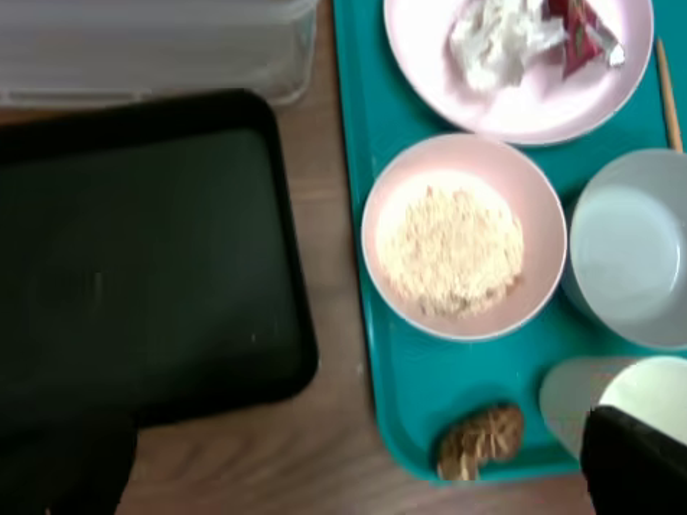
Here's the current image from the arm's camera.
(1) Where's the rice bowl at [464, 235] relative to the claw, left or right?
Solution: Right
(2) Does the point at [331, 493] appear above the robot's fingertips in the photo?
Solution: No
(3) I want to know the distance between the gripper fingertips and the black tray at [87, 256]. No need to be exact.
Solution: 27 centimeters
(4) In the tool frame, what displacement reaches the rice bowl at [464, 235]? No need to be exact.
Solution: 7 centimeters right / 5 centimeters down / 21 centimeters forward
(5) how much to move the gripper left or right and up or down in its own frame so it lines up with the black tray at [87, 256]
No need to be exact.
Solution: 17 centimeters left / 6 centimeters down
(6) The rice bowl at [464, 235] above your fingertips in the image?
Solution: Yes
